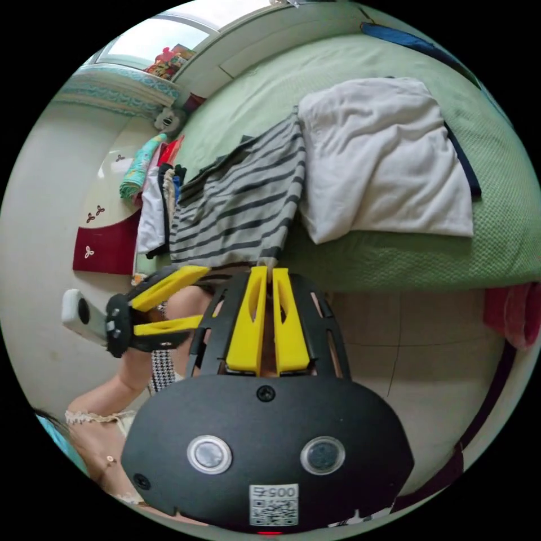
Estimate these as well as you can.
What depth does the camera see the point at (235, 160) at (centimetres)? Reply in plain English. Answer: The camera is separated from the point at (235, 160) by 34.2 centimetres.
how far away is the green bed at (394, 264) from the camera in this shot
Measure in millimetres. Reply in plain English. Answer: Measured from the camera, the green bed at (394, 264) is 187 millimetres away.
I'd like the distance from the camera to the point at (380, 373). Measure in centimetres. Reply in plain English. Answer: The point at (380, 373) is at a depth of 51.5 centimetres.
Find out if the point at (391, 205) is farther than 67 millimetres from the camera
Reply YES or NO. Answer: YES
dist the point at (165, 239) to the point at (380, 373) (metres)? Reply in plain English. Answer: The straight-line distance between the point at (165, 239) and the point at (380, 373) is 1.062 metres.
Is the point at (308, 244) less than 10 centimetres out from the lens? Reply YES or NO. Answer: NO
